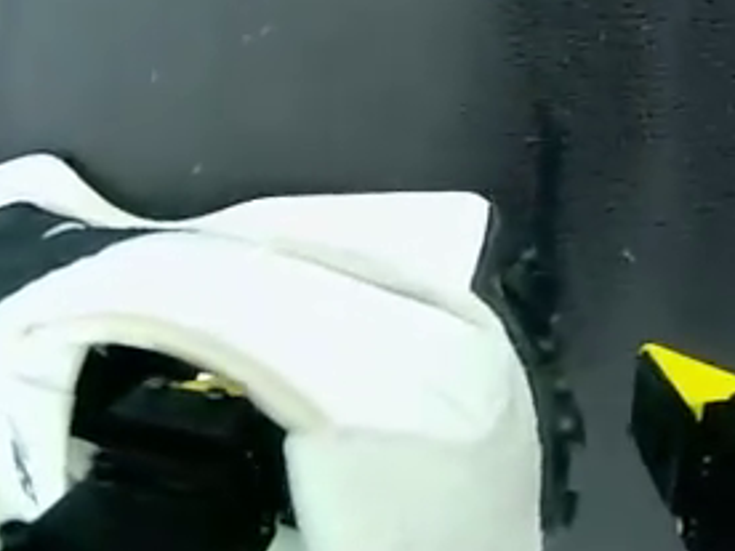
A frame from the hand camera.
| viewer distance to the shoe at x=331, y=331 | 8.0 cm |
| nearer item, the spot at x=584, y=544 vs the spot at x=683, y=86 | the spot at x=683, y=86 |
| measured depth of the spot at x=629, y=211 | 14.1 cm |
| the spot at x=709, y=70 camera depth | 12.3 cm |
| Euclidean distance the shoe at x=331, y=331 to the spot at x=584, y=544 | 15.5 cm |
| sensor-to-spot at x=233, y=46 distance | 15.7 cm |
